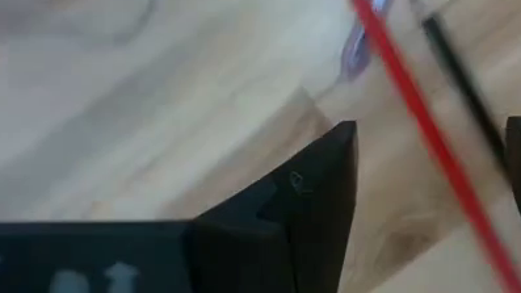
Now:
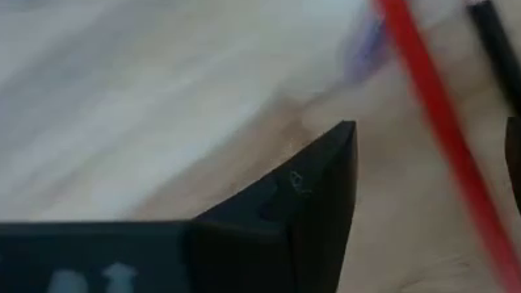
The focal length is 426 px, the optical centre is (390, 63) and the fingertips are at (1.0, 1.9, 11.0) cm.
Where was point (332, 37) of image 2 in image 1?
[332, 48]
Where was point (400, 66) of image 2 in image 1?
[380, 65]
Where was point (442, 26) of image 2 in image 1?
[406, 36]
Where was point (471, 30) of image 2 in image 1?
[425, 37]
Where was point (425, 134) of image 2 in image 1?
[401, 112]
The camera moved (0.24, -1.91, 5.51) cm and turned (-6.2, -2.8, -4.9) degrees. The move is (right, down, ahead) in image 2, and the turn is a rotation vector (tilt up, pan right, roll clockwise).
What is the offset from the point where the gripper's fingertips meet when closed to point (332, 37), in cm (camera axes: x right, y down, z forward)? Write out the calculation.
Match in image 1: (332, 48)
Lens distortion: small
Corrected for the turn = (332, 48) rotated by (6.2, 2.8, 4.9) degrees = (356, -2)
Parallax in y = -2 - 37 = -39 px
Pixels from centre = -2 - 63 = -65 px
Depth = (focal length · move down - pixels from centre · move ahead) / parallax = (426 · (-1.91) - (-65) · 5.51) / (-39) = (-813.66 - (-358.15)) / (-39) = -455.51 / (-39) = 11.7 cm
Right of the camera = (x - centre x) · depth / focal length = (332 - 390) · 11.7 / 426 = -1.6 cm
Down from the camera = (y - centre y) · depth / focal length = (37 - 63) · 11.7 / 426 = -0.7 cm
Offset = (right, down, depth) - fingertips = (-1.6, -0.7, 11.7) - (1.0, 1.9, 11.0) = (-2.6, -2.6, 0.7) cm
Would closing now pinch that exact spot? no
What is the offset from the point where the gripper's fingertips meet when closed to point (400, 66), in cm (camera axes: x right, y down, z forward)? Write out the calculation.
Match in image 1: (380, 65)
Lens distortion: small
Corrected for the turn = (380, 65) rotated by (6.2, 2.8, 4.9) degrees = (403, 19)
Parallax in y = 19 - 66 = -47 px
Pixels from centre = 19 - 63 = -44 px
Depth = (focal length · move down - pixels from centre · move ahead) / parallax = (426 · (-1.91) - (-44) · 5.51) / (-47) = (-813.66 - (-242.44)) / (-47) = -571.22 / (-47) = 12.2 cm
Right of the camera = (x - centre x) · depth / focal length = (400 - 390) · 12.2 / 426 = 0.3 cm
Down from the camera = (y - centre y) · depth / focal length = (66 - 63) · 12.2 / 426 = 0.1 cm
Offset = (right, down, depth) - fingertips = (0.3, 0.1, 12.2) - (1.0, 1.9, 11.0) = (-0.7, -1.8, 1.2) cm
Would closing now pinch that exact spot? no
